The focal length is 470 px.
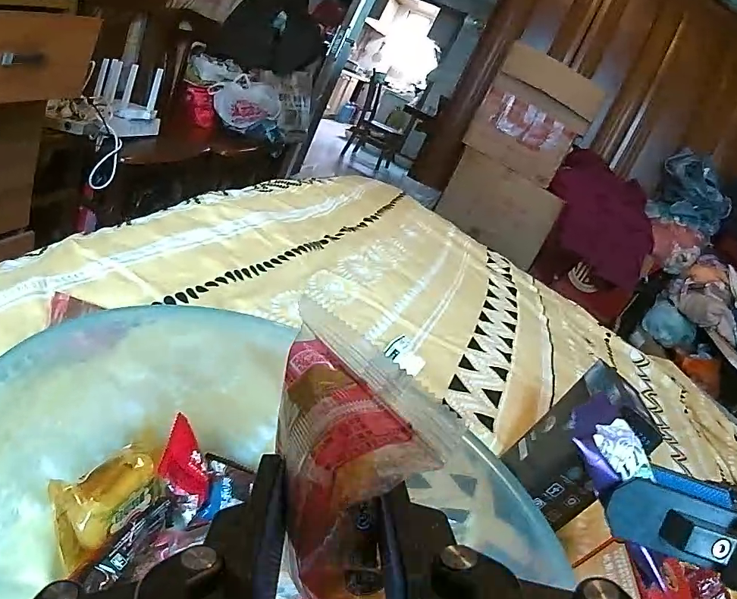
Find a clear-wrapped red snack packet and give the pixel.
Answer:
[346, 429]

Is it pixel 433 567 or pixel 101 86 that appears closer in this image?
pixel 433 567

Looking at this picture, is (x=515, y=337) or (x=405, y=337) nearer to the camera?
(x=405, y=337)

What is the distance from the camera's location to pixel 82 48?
2.371 ft

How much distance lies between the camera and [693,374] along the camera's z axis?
147.6cm

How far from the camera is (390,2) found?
192.48 inches

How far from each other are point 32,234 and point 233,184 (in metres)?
0.86

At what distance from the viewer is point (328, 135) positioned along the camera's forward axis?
476.0cm

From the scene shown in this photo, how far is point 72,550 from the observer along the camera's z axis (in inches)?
7.29

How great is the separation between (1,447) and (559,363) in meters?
0.93

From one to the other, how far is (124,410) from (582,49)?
2282 millimetres

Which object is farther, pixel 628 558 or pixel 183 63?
pixel 183 63

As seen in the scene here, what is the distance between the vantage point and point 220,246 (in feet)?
2.06

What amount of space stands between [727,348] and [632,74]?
1277 mm

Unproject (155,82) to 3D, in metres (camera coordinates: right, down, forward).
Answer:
(-0.632, -0.685, 1.211)

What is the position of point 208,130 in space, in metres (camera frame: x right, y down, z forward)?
(-0.605, -0.671, 1.661)

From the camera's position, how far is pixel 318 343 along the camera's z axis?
12.8 cm

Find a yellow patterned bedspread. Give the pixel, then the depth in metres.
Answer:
(352, 258), 0.800 metres

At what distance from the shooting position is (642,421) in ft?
1.27
